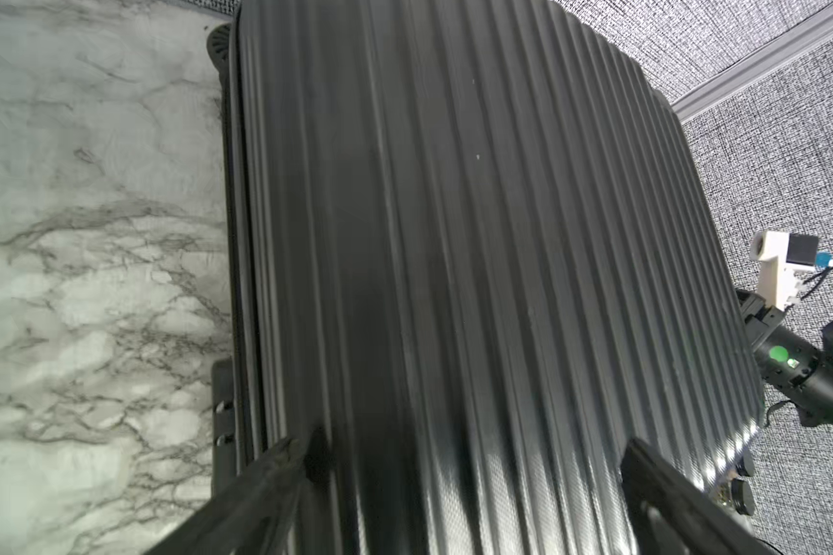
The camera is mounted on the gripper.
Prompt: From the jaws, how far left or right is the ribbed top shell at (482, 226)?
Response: right 1.2 cm

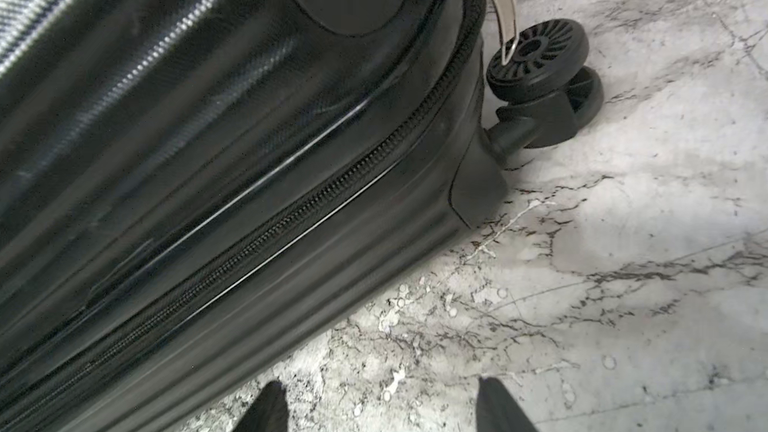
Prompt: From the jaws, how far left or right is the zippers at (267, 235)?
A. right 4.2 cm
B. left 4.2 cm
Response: B

